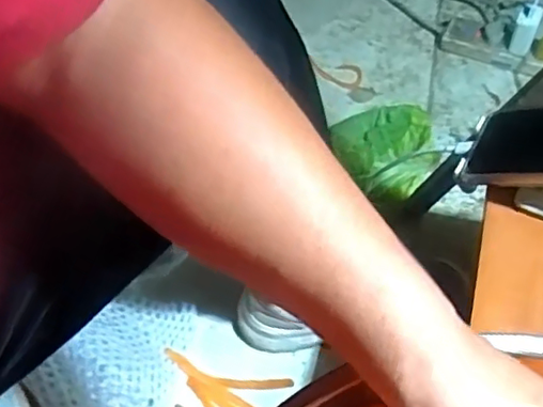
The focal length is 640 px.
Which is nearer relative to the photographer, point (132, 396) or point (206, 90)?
point (206, 90)

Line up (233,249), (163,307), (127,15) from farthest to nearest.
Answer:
1. (163,307)
2. (233,249)
3. (127,15)

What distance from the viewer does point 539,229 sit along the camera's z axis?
47.3cm

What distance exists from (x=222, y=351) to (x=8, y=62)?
0.528 m

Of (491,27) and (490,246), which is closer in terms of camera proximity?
(490,246)

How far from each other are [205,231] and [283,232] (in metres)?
0.035

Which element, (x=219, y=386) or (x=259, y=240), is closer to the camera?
(x=259, y=240)

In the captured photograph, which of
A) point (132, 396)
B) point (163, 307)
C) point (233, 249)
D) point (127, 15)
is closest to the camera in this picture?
point (127, 15)

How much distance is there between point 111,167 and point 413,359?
14.5cm

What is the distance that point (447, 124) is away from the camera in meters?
0.883

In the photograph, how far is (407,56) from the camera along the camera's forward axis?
3.111 ft

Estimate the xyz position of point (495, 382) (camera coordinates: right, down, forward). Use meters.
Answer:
(0.090, 0.072, 0.257)

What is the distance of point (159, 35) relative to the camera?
242 mm

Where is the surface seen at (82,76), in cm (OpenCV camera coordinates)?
(-7.3, -4.9, 24.8)

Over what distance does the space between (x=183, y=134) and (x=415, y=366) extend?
127 mm

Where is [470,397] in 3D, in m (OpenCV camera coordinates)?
(0.078, 0.076, 0.250)

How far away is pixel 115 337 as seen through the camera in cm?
67.9

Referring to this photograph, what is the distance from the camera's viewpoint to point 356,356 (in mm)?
263

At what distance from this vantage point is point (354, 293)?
25.1 centimetres

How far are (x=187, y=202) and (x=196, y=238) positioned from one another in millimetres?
23

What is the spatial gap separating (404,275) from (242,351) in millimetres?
487

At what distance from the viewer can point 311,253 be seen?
25.4 cm

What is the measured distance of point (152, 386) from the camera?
657 mm
